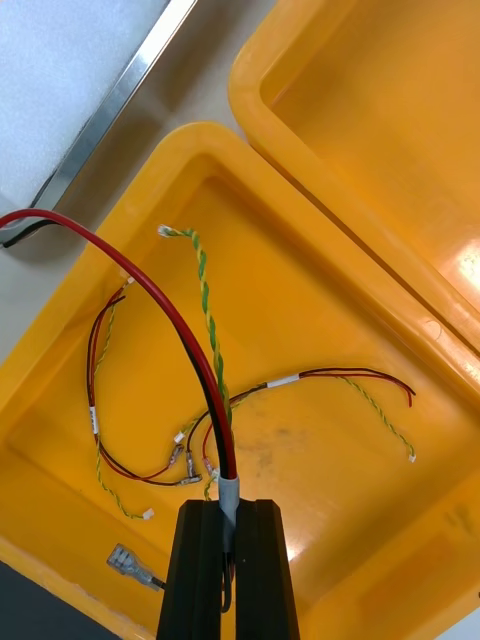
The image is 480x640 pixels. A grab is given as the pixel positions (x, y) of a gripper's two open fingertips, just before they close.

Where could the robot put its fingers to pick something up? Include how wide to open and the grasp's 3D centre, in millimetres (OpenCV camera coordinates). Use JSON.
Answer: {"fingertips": [[181, 290], [226, 277]], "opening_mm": 32, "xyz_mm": [-19, -24, 270]}

